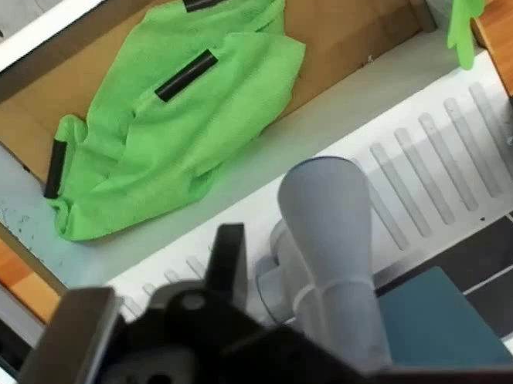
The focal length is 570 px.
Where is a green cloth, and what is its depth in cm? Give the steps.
Position in the image: (149, 146)
Endpoints: (114, 61), (223, 162)
Apparent size = sqrt((223 - 114)**2 + (162 - 61)**2) = 149 px
True size ~ 10.6 cm
Distance = focal length * true size / apparent size = 570 * 10.6 / 149 = 40.6 cm
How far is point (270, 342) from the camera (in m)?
0.092
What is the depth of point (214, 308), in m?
0.108
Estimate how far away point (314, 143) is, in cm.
38.3
